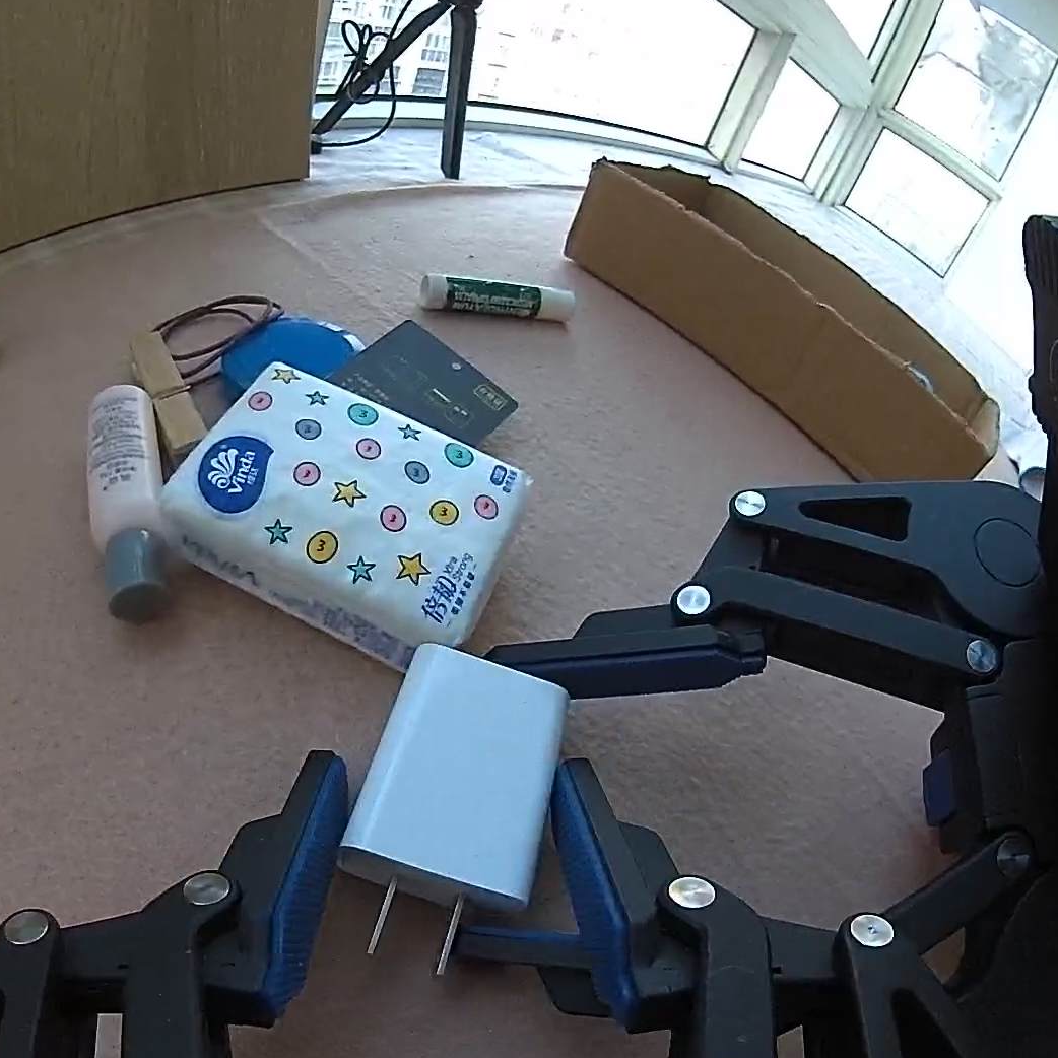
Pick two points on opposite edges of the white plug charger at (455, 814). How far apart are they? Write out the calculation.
Physical span ≈ 3.3 cm
Edge pixels: (364, 786), (539, 841)
Apparent span = √((539 − 364)² + (841 − 786)²) = 183 px
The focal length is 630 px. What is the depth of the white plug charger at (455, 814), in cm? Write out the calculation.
Distance from the camera = focal length × physical span / apparent span = 630 × 3.3 / 183 = 11.4 cm
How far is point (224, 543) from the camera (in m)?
0.13
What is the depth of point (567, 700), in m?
0.12
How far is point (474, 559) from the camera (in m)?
0.14
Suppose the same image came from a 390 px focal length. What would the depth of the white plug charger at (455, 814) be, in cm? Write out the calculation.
Distance from the camera = focal length × physical span / apparent span = 390 × 3.3 / 183 = 7.0 cm
